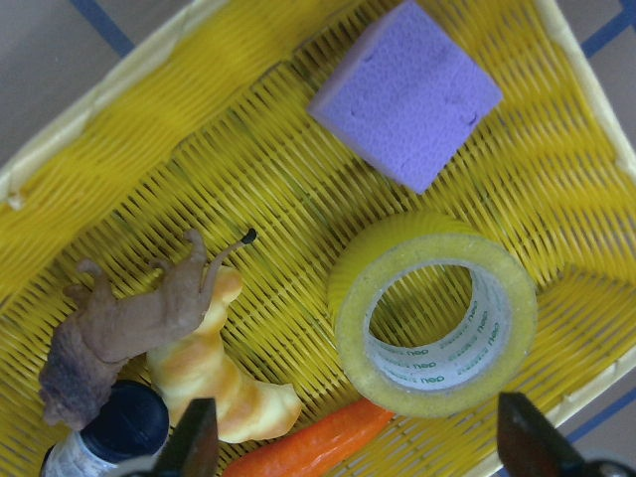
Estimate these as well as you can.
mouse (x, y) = not in the image
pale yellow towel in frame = no
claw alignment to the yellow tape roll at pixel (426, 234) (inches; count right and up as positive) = (1.6, 2.1)
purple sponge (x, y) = (407, 95)
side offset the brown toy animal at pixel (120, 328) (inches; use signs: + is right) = -4.3
